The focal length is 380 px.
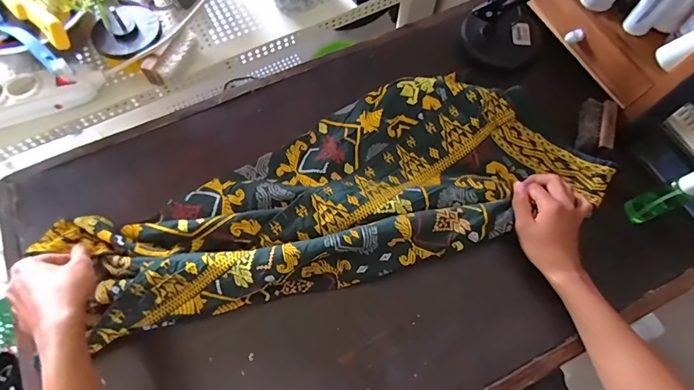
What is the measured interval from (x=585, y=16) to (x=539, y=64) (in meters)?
0.090

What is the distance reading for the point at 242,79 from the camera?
96.3 cm

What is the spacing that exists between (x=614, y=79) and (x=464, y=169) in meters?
0.280

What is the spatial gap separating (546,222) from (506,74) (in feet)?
0.942

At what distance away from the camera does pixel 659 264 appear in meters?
0.572

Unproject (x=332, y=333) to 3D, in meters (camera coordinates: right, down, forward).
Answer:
(-0.019, 0.186, 0.515)

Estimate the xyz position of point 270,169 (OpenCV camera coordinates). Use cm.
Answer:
(-11.9, -3.9, 59.9)

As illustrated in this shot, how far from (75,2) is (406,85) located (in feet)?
1.652

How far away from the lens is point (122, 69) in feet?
1.847

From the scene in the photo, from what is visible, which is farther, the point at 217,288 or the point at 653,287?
the point at 653,287

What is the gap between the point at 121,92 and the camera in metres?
0.573

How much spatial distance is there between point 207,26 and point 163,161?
0.744 ft

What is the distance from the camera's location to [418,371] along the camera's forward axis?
50.4 cm

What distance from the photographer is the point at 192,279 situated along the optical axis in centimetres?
49.3

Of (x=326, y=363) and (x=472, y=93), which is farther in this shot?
(x=472, y=93)

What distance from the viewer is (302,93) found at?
662 mm

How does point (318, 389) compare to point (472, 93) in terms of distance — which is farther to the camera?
point (472, 93)

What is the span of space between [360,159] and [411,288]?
0.675 feet

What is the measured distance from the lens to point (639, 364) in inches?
17.70

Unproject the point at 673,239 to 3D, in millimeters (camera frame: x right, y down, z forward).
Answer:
(483, 66, 571)

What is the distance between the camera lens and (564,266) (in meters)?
0.506
